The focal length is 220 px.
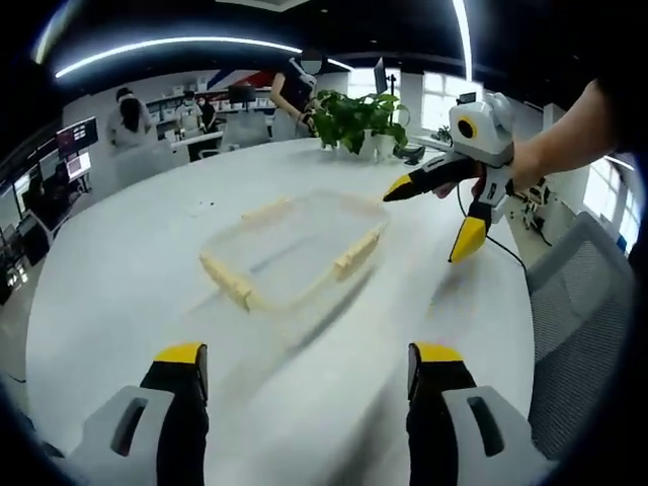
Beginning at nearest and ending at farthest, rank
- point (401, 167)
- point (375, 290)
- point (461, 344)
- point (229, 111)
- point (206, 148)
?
1. point (461, 344)
2. point (375, 290)
3. point (401, 167)
4. point (206, 148)
5. point (229, 111)

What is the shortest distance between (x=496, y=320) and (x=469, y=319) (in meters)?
0.04

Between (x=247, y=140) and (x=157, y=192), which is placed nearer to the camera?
(x=157, y=192)

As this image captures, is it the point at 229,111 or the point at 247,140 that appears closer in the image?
the point at 247,140

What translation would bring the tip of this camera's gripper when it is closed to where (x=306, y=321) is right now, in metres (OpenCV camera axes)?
(-0.010, 0.018, 0.063)

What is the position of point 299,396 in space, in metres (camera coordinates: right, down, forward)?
(-0.015, 0.110, 0.128)

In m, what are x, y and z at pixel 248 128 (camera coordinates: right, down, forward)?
(-0.974, -1.607, 2.504)

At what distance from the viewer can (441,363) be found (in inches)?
3.00

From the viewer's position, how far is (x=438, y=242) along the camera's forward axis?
30.3 cm

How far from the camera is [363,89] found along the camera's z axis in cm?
459.8

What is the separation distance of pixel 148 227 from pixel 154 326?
267 millimetres

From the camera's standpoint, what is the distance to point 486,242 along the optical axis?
310 mm

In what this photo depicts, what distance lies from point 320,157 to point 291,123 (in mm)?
769

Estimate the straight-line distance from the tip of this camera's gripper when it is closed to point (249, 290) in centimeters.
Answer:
4.7

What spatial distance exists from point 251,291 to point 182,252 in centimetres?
21.0

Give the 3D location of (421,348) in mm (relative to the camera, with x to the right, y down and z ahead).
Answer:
(52, 52, 91)

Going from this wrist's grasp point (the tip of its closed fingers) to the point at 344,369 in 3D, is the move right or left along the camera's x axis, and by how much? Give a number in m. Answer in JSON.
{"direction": "right", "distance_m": 0.022}

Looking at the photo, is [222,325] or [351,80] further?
[351,80]

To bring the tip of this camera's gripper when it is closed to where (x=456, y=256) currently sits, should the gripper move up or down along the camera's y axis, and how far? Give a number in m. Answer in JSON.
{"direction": "up", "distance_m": 0.041}

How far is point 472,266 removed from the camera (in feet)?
0.83

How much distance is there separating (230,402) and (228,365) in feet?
0.11

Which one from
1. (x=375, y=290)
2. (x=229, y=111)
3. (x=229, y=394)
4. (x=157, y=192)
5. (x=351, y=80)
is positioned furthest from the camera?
(x=351, y=80)

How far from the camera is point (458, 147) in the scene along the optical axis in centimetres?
21.3

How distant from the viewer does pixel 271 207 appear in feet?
0.76

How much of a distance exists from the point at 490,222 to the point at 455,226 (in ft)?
0.70

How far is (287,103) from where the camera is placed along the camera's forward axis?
122.8cm

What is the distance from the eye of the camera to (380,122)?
628 mm
